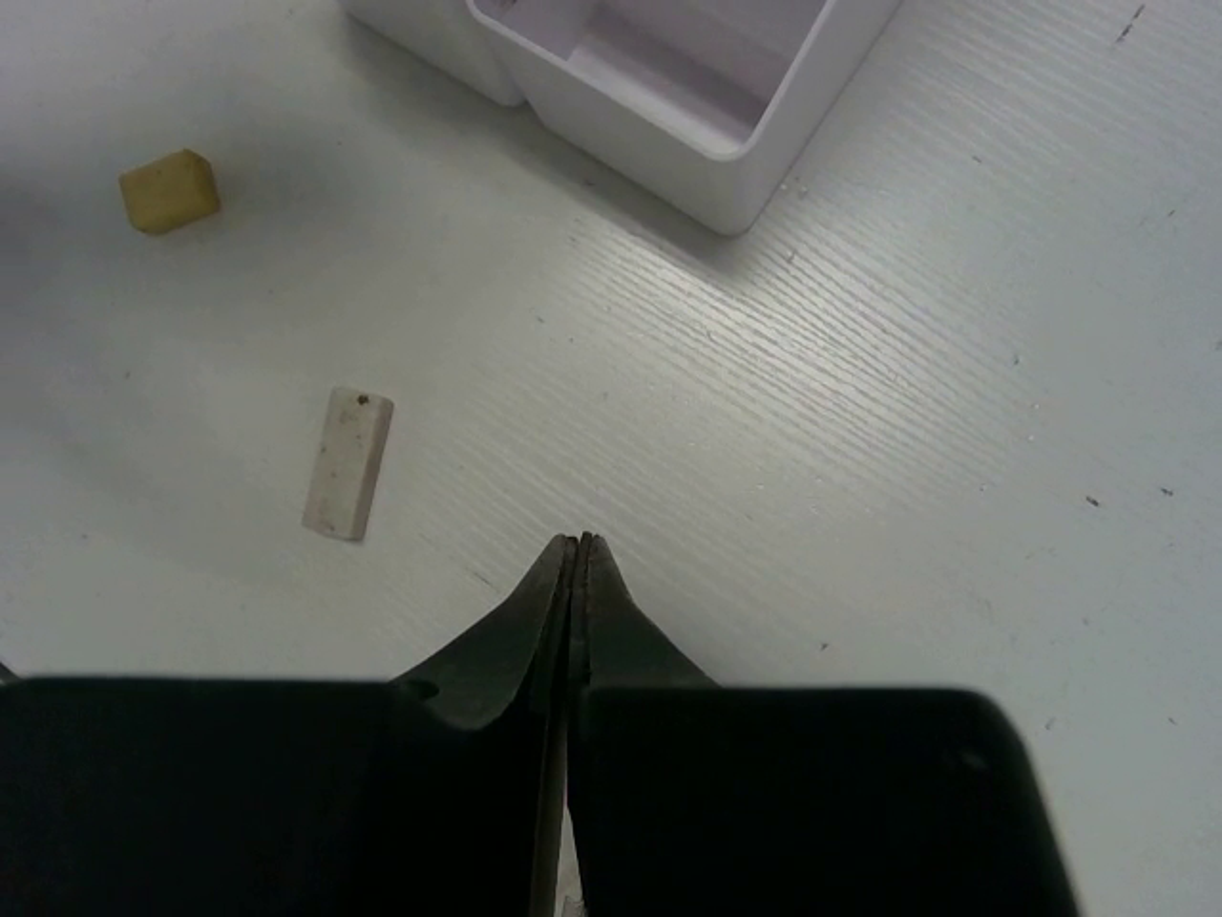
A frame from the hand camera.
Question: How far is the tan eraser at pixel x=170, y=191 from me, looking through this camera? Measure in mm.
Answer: Around 287 millimetres.

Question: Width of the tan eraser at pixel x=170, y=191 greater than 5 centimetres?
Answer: no

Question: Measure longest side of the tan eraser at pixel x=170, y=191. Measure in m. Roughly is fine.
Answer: Around 0.04 metres long.

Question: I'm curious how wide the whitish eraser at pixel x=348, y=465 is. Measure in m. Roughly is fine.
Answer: 0.02 metres, roughly.

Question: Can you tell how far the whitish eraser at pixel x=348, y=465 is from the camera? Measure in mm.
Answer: 274 millimetres, roughly.

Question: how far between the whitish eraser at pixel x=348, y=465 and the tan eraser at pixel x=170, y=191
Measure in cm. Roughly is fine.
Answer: They're about 13 centimetres apart.

